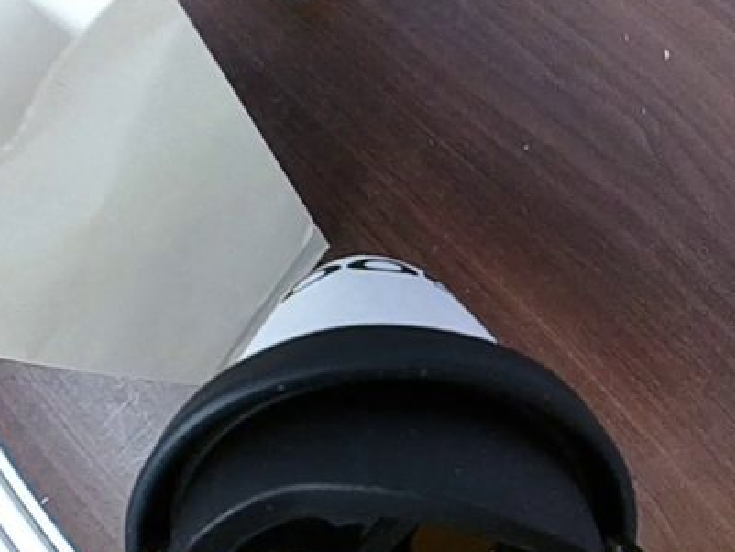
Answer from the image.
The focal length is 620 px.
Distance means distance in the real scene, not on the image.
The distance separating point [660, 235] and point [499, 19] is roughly 18.9 cm.
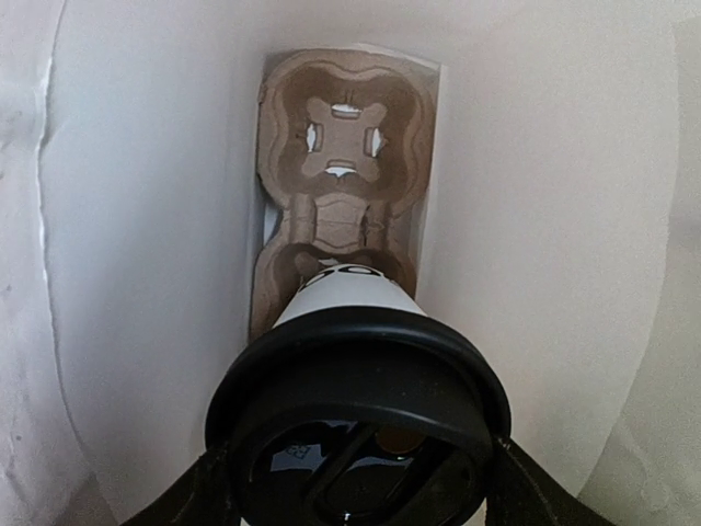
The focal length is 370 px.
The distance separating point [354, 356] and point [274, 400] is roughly 2.1 cm.
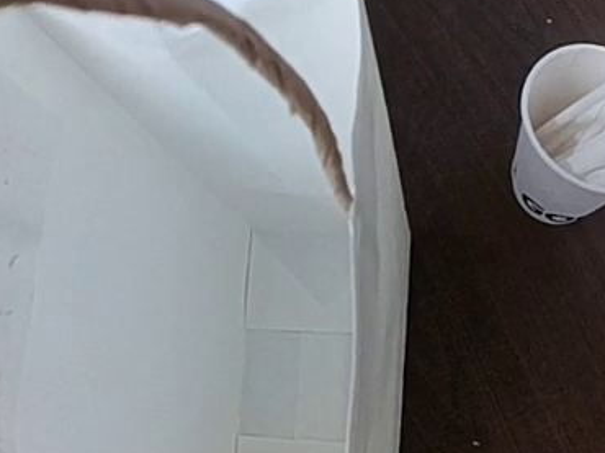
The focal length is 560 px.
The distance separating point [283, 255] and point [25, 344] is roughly 21.9 cm.
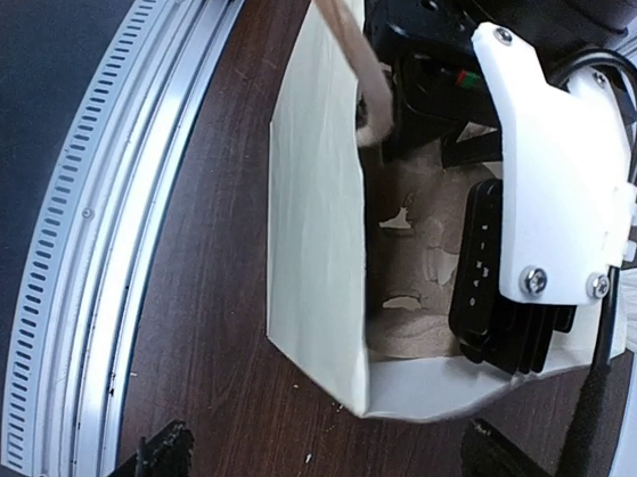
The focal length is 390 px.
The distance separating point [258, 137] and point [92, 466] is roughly 36.8 cm.
